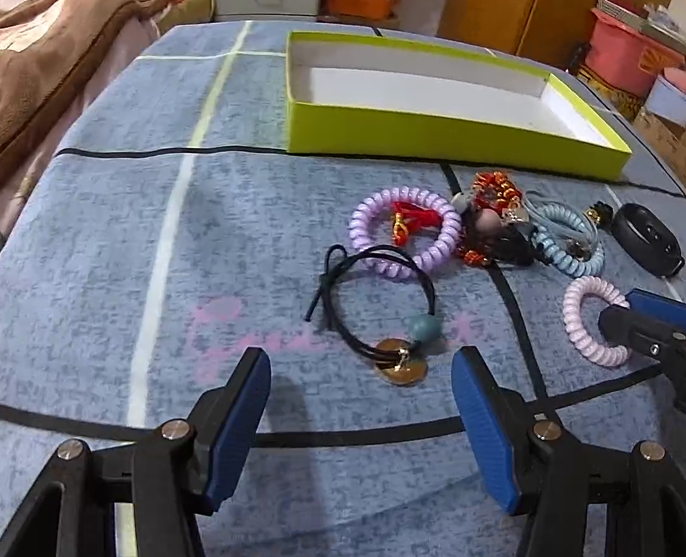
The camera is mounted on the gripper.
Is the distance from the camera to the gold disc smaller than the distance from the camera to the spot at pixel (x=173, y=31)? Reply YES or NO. YES.
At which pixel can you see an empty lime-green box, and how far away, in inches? (x=427, y=134), 8 inches
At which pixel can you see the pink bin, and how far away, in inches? (x=634, y=50), 28 inches
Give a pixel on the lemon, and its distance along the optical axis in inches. I'd need a view that shows the lemon, and this one doesn't.
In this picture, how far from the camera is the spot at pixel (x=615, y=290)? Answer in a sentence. The camera is separated from the spot at pixel (x=615, y=290) by 7 inches.
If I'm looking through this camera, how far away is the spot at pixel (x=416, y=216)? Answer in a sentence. The spot at pixel (x=416, y=216) is at a depth of 7 inches.
